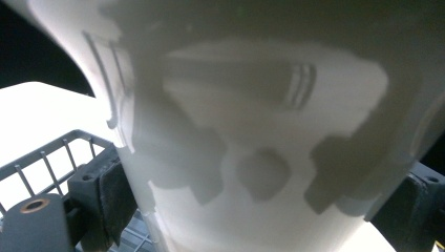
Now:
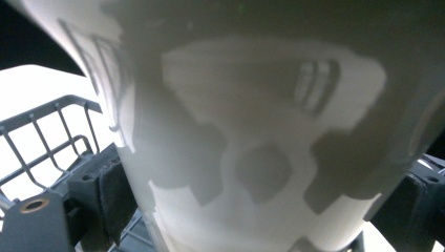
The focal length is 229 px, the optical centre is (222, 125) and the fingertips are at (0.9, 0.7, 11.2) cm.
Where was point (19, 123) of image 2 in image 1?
[32, 160]
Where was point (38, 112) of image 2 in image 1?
[48, 149]
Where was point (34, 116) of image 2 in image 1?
[44, 152]
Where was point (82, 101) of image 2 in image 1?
[88, 136]
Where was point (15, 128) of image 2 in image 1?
[28, 165]
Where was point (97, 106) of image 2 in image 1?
[101, 141]
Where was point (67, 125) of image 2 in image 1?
[73, 157]
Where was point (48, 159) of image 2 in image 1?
[55, 189]
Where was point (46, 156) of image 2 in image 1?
[53, 187]
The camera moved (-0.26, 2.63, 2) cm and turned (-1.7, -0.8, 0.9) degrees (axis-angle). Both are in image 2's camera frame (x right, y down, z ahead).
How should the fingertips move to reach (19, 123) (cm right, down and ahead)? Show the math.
In image 1: (32, 160)
Lens distortion: small
Without the rotation = (32, 160) rotated by (1.7, 0.8, -0.9) degrees = (39, 156)
Shift in y = 156 - 123 = 33 px
Pixels from centre = 156 - 125 = 31 px
Depth = (focal length · move down - pixels from centre · move ahead) / shift = (229 · 2.63 - 31 · 2) / 33 = (602.27 - 62) / 33 = 540.27 / 33 = 16.4 cm
Right of the camera ≈ -14.7 cm
Down from the camera ≈ -0.2 cm
Offset = (right, down, depth) - fingertips = (-14.7, -0.2, 16.4) - (0.9, 0.7, 11.2) = (-15.6, -0.9, 5.2) cm
Is that point where the fingertips would close? no
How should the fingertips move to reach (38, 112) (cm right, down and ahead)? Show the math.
In image 1: (48, 149)
Lens distortion: small
Without the rotation = (48, 149) rotated by (1.7, 0.8, -0.9) degrees = (54, 145)
Shift in y = 145 - 112 = 33 px
Pixels from centre = 145 - 125 = 20 px
Depth = (focal length · move down - pixels from centre · move ahead) / shift = (229 · 2.63 - 20 · 2) / 33 = (602.27 - 40) / 33 = 562.27 / 33 = 17.0 cm
Right of the camera = (x - centre x) · depth / focal length = (38 - 222) · 17.0 / 229 = -13.7 cm
Down from the camera = (y - centre y) · depth / focal length = (112 - 125) · 17.0 / 229 = -1.0 cm
Offset = (right, down, depth) - fingertips = (-13.7, -1.0, 17.0) - (0.9, 0.7, 11.2) = (-14.6, -1.7, 5.8) cm
Is that point where the fingertips would close? no
